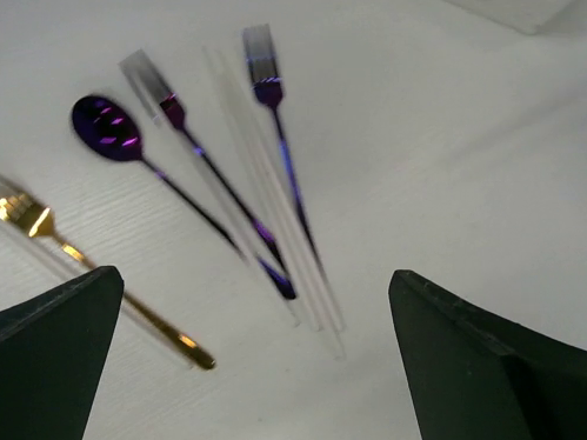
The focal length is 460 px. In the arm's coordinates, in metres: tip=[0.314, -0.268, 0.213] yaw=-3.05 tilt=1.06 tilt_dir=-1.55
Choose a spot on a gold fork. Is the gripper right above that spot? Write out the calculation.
Gold fork: at (31, 220)
Spot straight below the gripper: (233, 294)
Gap right in the image ≈ -0.146 m
Gap up in the image ≈ 0.052 m
Image right, in the arm's axes = (cos(yaw), sin(yaw)) = (cos(-3.05), sin(-3.05)) = (-0.996, -0.091)
Image up, in the arm's axes = (-sin(yaw), cos(yaw)) = (0.091, -0.996)
Move = gap right × image right + gap up × image up = -0.146 × (-0.996, -0.091) + 0.052 × (0.091, -0.996) = (0.150, -0.039) m
New position = tip + move = (0.314, -0.268) + (0.150, -0.039) = (0.464, -0.307) m
Distance to move = √(0.150² + (-0.039)²) = 0.155 m
Lined up (within 0.02 m)? 0.155 ≥ 0.02, so no
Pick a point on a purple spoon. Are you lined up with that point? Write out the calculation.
Purple spoon: at (106, 126)
Spot straight below the gripper: (233, 294)
Gap right in the image ≈ -0.092 m
Gap up in the image ≈ 0.116 m
Image right, in the arm's axes = (cos(yaw), sin(yaw)) = (cos(-3.05), sin(-3.05)) = (-0.996, -0.091)
Image up, in the arm's axes = (-sin(yaw), cos(yaw)) = (0.091, -0.996)
Move = gap right × image right + gap up × image up = -0.092 × (-0.996, -0.091) + 0.116 × (0.091, -0.996) = (0.102, -0.107) m
New position = tip + move = (0.314, -0.268) + (0.102, -0.107) = (0.416, -0.375) m
Distance to move = √(0.102² + (-0.107)²) = 0.148 m
Lined up (within 0.02 m)? 0.148 ≥ 0.02, so no
